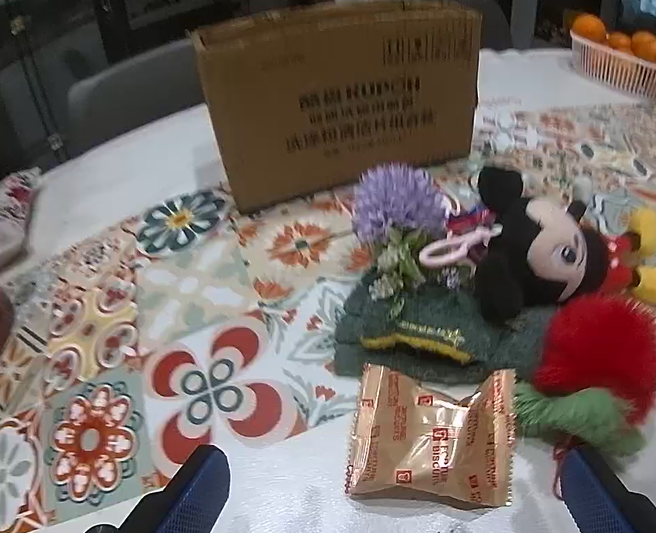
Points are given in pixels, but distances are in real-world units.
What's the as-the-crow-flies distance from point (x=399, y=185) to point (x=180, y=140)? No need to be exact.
Roughly 41 centimeters.
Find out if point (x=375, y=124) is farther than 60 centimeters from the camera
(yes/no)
no
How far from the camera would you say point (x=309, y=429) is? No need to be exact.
Depth: 22 centimeters.
